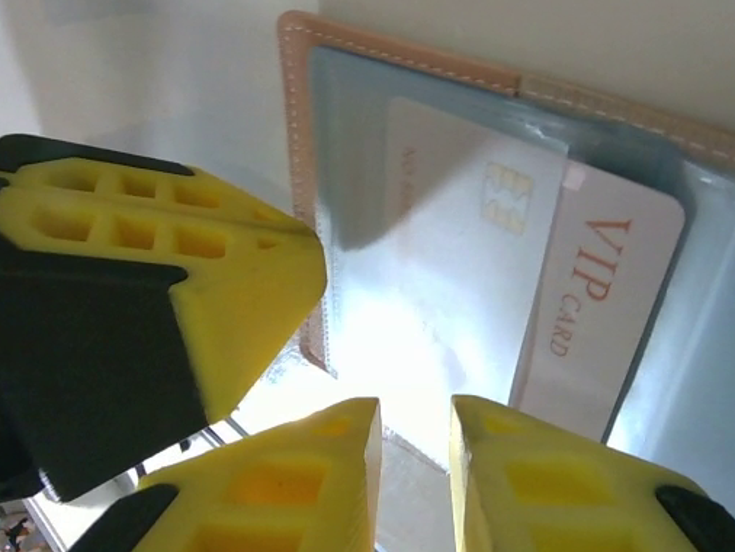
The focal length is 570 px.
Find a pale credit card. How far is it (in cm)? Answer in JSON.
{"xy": [616, 231], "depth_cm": 9.0}
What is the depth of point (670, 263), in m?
0.09
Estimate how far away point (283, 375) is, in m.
0.21
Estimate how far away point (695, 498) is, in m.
0.06
